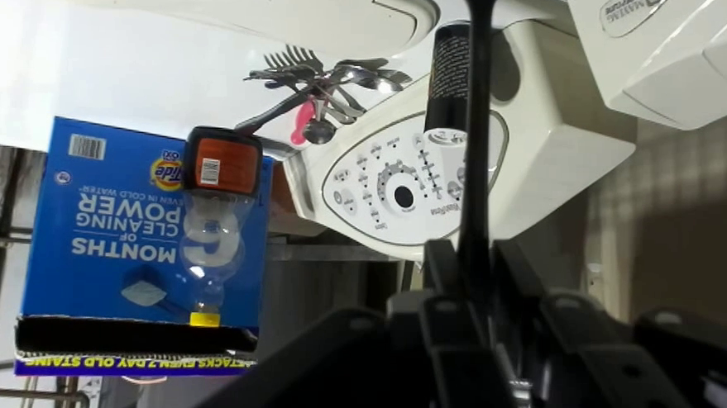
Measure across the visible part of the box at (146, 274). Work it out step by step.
True span ≈ 30.8 cm
Endpoints: (130, 374), (170, 139)
Span in pixels = √((170 - 130)² + (374 - 139)²) = 238 px
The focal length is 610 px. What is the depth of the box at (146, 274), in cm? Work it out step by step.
Depth = focal length × true span / span in pixels = 610 × 30.8 / 238 = 78.9 cm
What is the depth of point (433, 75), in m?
0.484
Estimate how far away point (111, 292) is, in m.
0.749
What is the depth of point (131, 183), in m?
0.791
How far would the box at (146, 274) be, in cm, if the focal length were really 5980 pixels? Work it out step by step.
Depth = focal length × true span / span in pixels = 5980 × 30.8 / 238 = 773.9 cm
